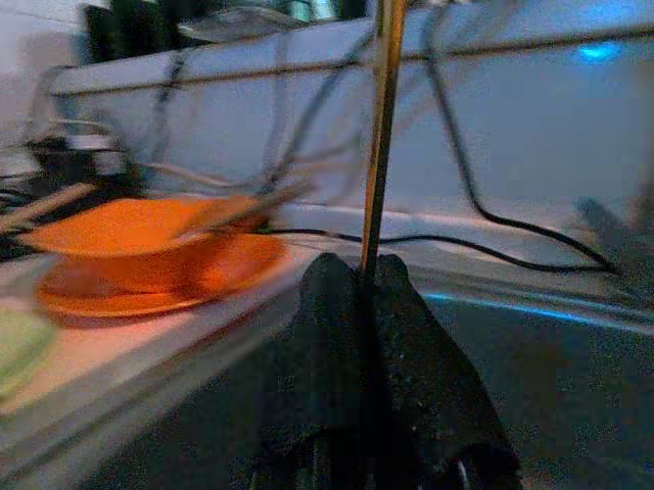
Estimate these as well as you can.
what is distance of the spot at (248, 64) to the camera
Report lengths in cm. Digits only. 47.2
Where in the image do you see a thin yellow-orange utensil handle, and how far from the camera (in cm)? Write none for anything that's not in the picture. (386, 123), 7.1cm
